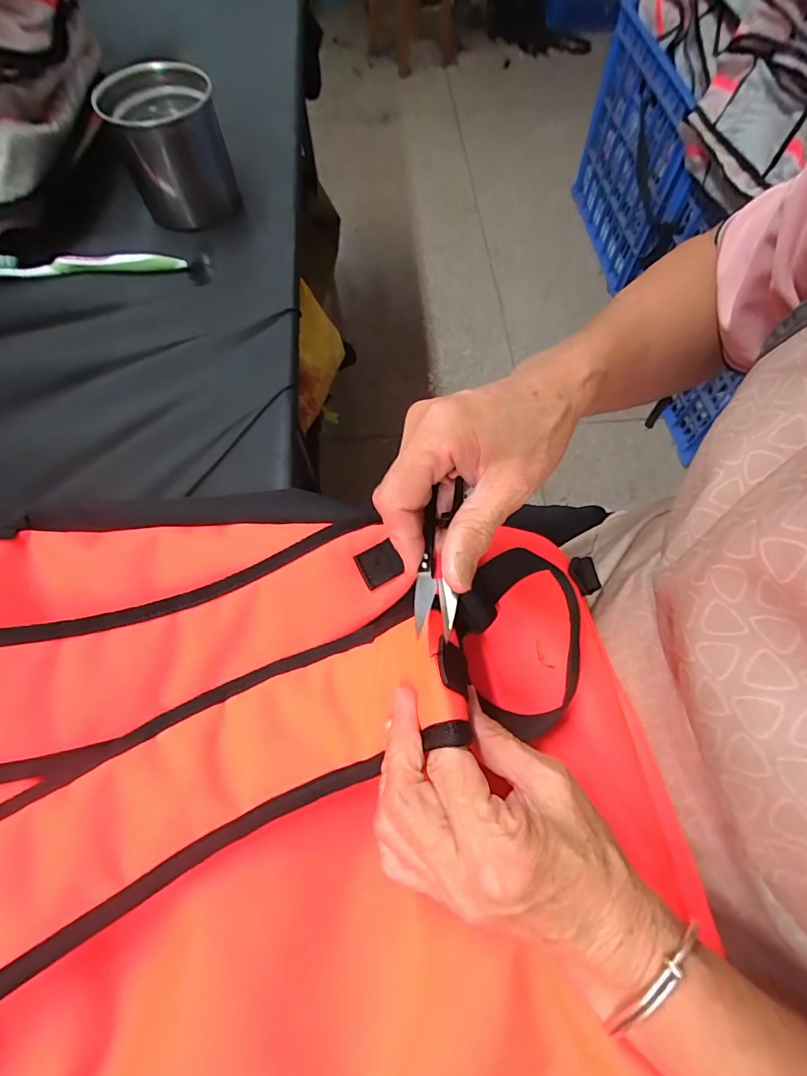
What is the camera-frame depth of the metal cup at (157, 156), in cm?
47.0
